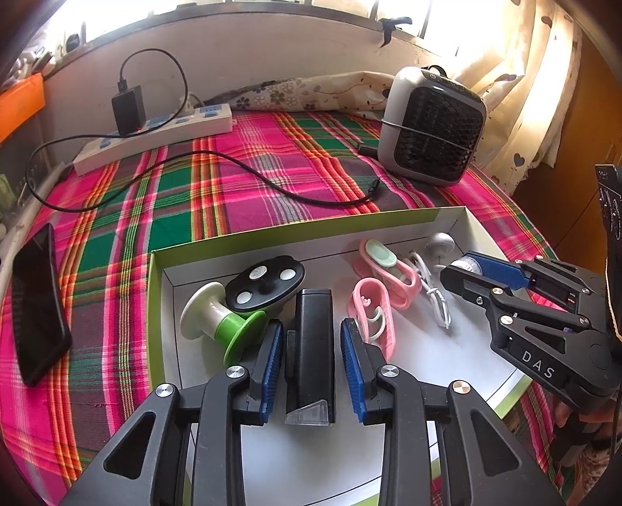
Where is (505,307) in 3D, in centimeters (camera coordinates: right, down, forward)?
(10.6, 2.3, 9.7)

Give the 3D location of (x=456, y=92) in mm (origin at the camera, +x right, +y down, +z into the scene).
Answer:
(150, -178, 164)

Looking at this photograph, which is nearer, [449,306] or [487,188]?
[449,306]

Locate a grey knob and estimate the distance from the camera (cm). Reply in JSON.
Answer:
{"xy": [439, 243], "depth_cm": 16.5}

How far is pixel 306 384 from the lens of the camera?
0.091 metres

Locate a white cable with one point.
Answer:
[432,288]

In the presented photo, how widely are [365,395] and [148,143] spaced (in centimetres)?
35.7

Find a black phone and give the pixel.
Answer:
(37, 300)

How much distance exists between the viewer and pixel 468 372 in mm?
125

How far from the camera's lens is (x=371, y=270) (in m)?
0.159

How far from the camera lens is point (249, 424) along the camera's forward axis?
65mm

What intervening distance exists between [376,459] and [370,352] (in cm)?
6.6

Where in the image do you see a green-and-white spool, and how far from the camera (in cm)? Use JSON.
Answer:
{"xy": [218, 315], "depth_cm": 10.3}

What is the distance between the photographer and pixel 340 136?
31.2cm

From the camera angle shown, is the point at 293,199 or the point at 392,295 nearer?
the point at 392,295

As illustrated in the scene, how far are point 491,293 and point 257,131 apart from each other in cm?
32.6

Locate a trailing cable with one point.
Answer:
(272, 183)

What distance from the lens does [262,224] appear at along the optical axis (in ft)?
0.578

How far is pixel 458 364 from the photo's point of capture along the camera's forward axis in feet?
0.420

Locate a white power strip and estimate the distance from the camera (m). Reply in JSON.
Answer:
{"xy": [156, 136], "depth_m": 0.238}

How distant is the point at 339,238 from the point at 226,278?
2.99 inches

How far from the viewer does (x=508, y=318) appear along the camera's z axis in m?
0.088

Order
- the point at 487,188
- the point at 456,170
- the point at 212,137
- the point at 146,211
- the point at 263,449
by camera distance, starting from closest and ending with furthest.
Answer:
the point at 263,449 < the point at 146,211 < the point at 456,170 < the point at 212,137 < the point at 487,188
